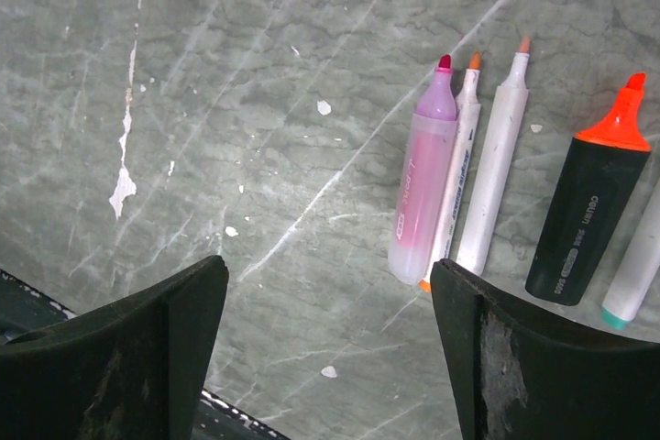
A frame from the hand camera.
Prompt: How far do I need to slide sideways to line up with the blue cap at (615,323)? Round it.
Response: 0.13 meters right.

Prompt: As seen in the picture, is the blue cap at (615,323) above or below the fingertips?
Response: Below.

